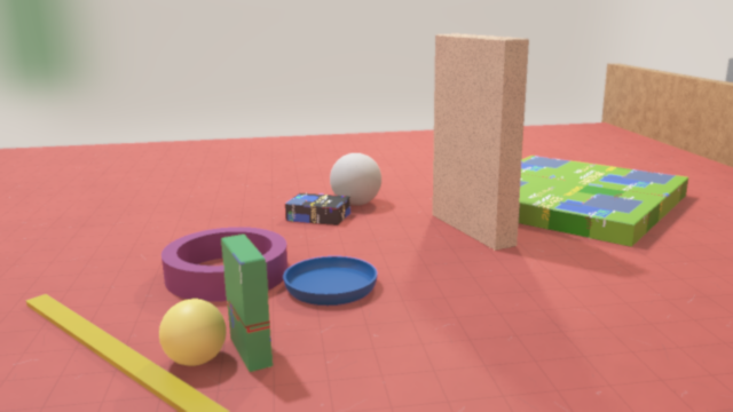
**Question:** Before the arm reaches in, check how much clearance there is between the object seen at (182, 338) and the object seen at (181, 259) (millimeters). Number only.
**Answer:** 63

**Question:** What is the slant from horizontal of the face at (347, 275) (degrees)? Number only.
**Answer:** 0

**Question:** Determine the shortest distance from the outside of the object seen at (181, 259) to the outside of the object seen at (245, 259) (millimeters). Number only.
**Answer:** 57

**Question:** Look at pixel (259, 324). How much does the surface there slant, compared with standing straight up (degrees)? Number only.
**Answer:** 0

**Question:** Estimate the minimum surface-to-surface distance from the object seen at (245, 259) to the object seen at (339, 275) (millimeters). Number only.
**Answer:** 51

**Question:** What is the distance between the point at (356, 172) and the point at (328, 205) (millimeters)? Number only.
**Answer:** 54

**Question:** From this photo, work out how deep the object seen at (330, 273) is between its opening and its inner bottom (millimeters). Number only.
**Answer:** 9

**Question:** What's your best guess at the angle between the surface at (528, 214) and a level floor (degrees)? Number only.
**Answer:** 90

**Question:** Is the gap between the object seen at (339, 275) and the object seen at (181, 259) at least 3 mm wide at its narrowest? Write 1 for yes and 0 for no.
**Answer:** 1

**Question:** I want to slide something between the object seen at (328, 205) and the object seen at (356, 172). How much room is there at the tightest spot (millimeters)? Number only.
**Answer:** 6

